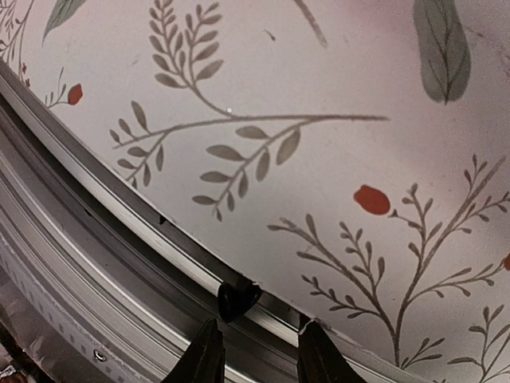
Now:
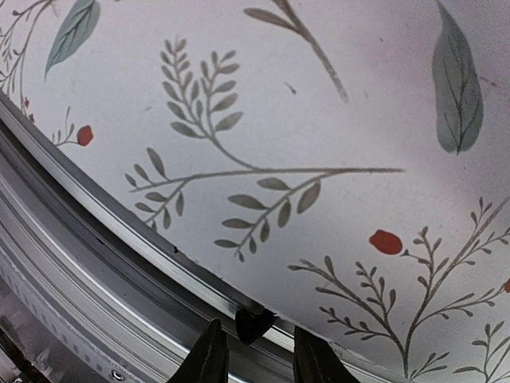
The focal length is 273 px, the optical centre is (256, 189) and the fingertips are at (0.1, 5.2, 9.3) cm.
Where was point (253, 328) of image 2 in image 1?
[235, 305]
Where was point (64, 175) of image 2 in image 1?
[54, 142]
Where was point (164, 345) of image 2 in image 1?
[145, 322]
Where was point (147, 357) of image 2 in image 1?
[128, 335]
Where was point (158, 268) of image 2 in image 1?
[143, 241]
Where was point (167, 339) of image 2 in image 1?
[148, 315]
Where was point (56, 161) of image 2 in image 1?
[47, 128]
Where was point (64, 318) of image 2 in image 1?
[48, 293]
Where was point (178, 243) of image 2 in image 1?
[157, 202]
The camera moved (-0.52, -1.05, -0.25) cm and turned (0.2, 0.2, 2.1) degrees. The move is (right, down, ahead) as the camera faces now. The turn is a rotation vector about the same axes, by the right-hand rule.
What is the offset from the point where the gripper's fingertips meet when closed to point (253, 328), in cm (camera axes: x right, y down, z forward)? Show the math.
In image 1: (235, 305)
Lens distortion: too large to triangulate
Depth by eye ≈ 9.6 cm
Right of the camera ≈ -0.1 cm
Down from the camera ≈ 5.3 cm
From the fingertips = (right, down, depth) - fingertips = (-0.1, 5.3, 9.6) - (0.1, 5.2, 9.3) = (-0.2, 0.1, 0.3) cm
Between the fingers? yes
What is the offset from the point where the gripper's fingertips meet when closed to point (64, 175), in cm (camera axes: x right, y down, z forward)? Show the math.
In image 1: (54, 142)
Lens distortion: too large to triangulate
Depth by eye ≈ 10.6 cm
Right of the camera ≈ -9.0 cm
Down from the camera ≈ -0.6 cm
From the fingertips = (right, down, depth) - fingertips = (-9.0, -0.6, 10.6) - (0.1, 5.2, 9.3) = (-9.1, -5.8, 1.3) cm
Between the fingers? no
